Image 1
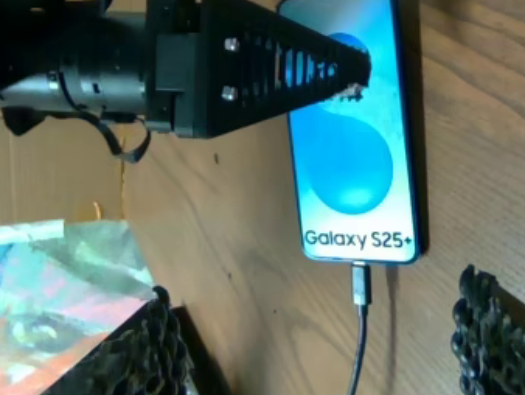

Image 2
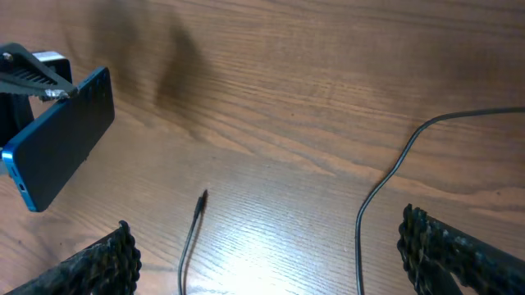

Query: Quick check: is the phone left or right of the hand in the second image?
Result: Left
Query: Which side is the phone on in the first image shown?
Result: Right
